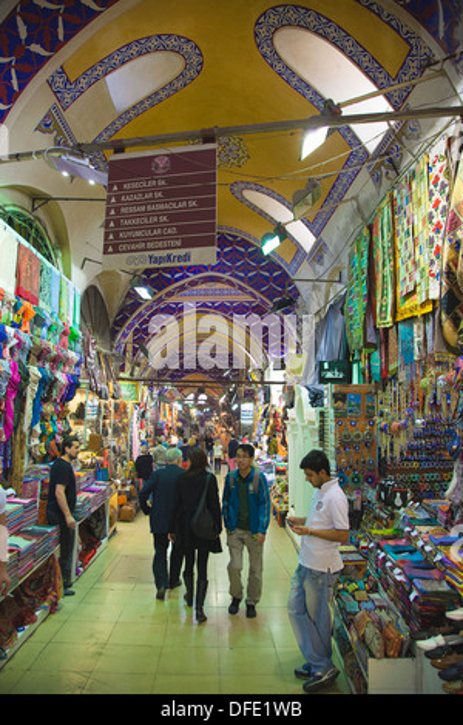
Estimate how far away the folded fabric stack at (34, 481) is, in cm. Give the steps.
Edges: (38, 463), (38, 500)
Actual size ≈ 34.4 cm
Size in pixels = 500 − 463 = 37 px
Focal length ≈ 490 px
Distance = focal length × actual size ÷ size in pixels = 490 × 34.4 ÷ 37 = 455.6 cm
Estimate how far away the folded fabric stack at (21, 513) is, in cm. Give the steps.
Edges: (15, 498), (15, 532)
Actual size ≈ 26.9 cm
Size in pixels = 532 − 498 = 34 px
Distance = focal length × actual size ÷ size in pixels = 490 × 26.9 ÷ 34 = 387.7 cm
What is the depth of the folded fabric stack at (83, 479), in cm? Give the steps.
Edges: (83, 470), (83, 490)
Actual size ≈ 24.8 cm
Size in pixels = 490 − 470 = 20 px
Distance = focal length × actual size ÷ size in pixels = 490 × 24.8 ÷ 20 = 607.6 cm
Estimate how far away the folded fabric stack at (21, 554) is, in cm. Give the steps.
Edges: (19, 534), (19, 580)
Actual size ≈ 32.2 cm
Size in pixels = 580 − 534 = 46 px
Distance = focal length × actual size ÷ size in pixels = 490 × 32.2 ÷ 46 = 343.0 cm
